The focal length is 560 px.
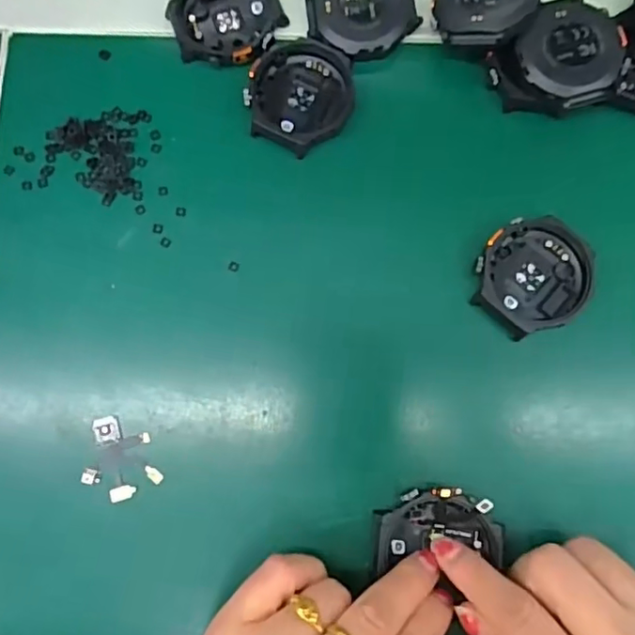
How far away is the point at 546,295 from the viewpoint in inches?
10.01

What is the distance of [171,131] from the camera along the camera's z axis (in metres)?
0.272

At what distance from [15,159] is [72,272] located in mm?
66

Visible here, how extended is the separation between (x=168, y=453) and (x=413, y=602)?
0.384 feet

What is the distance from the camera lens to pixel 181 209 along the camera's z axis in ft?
0.868

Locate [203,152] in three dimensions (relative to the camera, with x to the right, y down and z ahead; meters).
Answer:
(-0.055, -0.079, 0.269)

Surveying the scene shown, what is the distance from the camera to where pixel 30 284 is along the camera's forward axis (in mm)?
257

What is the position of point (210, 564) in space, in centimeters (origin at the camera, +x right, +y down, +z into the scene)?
(-4.4, 10.3, 23.4)

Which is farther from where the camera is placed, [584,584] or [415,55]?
[415,55]

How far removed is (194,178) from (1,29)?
129 mm

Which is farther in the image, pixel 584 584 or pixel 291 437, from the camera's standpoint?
pixel 291 437

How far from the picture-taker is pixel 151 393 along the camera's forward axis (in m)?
0.249

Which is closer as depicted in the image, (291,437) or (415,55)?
(291,437)

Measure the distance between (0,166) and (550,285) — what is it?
0.870 ft

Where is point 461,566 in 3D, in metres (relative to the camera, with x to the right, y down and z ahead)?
(0.057, 0.098, 0.220)

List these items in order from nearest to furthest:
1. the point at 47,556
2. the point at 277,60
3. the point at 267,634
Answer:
the point at 267,634 → the point at 47,556 → the point at 277,60

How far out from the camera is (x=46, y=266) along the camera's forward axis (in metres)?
0.258

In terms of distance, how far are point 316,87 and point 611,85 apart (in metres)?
0.136

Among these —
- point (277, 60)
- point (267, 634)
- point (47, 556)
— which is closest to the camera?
point (267, 634)

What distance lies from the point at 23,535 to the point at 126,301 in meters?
0.108

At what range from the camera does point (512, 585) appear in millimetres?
207

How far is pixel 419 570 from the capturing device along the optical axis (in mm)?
222

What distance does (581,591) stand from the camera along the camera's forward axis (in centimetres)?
20.0
